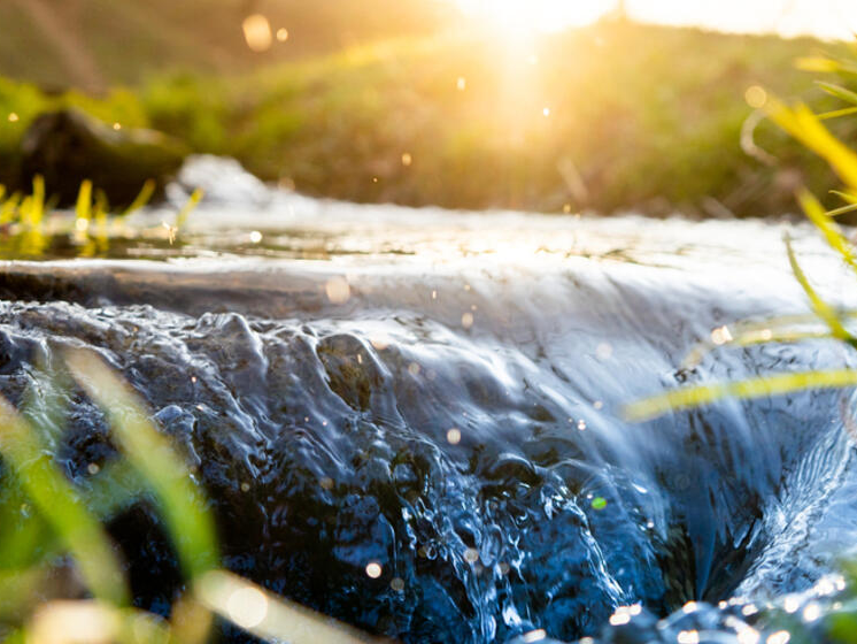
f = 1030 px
What's the as-the-crow-flies distance from the blurred grass blade at (35, 474) to the wet rock at (97, 156)?
a: 25.2 cm
b: 11.6 cm
c: 118.6 cm
d: 54.6 cm
c: 118.6 cm
distance camera the blurred grass blade at (35, 474)
a: 73.2 cm
b: 134.3 cm
c: 39.9 cm
c: 39.9 cm
What's the physical length of the wet rock at (97, 156)?
a: 22.9 cm
b: 34.1 cm
c: 15.4 cm
d: 10.4 cm
a: 22.9 cm
Camera distance of the wet rock at (97, 156)?
a: 147.0 cm
b: 243.8 cm
a: 147.0 cm
